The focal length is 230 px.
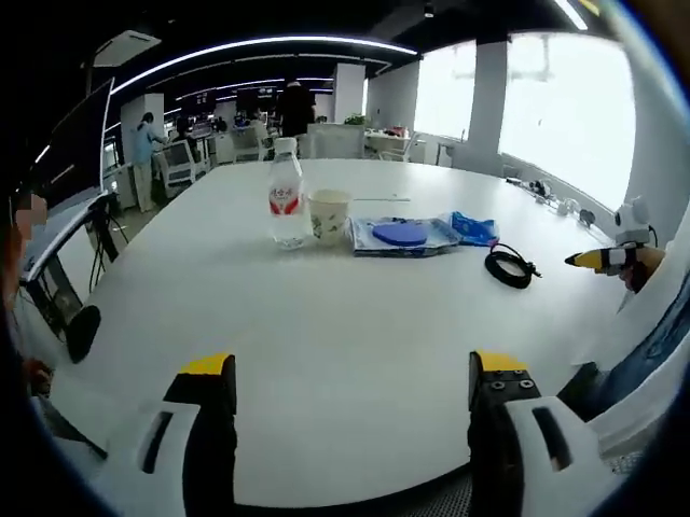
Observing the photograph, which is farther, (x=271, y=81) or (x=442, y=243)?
(x=271, y=81)

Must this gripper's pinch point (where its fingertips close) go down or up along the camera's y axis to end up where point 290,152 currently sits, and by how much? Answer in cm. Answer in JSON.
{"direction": "up", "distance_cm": 20.1}

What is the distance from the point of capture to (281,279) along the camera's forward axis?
1.002 feet

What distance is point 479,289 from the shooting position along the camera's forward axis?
1.032 feet

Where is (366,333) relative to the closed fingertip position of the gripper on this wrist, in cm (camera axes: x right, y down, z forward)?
(1.8, 3.5, 11.7)

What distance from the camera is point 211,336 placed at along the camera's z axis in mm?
212

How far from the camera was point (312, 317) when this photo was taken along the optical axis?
0.26m

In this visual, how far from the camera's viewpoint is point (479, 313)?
270mm

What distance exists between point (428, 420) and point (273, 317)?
20.1cm

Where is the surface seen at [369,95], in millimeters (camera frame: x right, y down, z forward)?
(529, -4995, 5769)

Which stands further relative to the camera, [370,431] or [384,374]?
[384,374]

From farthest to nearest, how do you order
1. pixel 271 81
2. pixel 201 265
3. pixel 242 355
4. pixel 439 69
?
1. pixel 271 81
2. pixel 439 69
3. pixel 201 265
4. pixel 242 355

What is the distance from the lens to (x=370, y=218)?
46.2 cm

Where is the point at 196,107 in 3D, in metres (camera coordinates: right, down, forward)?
(-2.341, -2.245, 2.256)

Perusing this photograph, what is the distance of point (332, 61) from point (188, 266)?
6532mm

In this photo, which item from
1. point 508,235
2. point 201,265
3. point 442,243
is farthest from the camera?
point 508,235

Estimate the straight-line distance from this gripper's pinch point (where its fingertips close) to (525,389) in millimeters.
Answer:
97

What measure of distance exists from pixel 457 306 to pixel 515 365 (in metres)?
0.22

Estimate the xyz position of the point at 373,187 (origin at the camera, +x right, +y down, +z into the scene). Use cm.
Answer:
(6.6, -21.2, 68.4)

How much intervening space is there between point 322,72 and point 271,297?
691.2 cm

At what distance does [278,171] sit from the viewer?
0.30 meters

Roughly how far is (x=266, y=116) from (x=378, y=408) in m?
3.82

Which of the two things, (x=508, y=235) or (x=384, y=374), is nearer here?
(x=384, y=374)

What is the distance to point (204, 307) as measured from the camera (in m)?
0.24

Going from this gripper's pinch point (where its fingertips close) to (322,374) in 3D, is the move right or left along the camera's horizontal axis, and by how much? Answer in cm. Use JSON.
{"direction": "left", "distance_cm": 2.6}

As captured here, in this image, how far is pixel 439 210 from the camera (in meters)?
0.58

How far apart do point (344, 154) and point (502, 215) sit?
4.446 ft
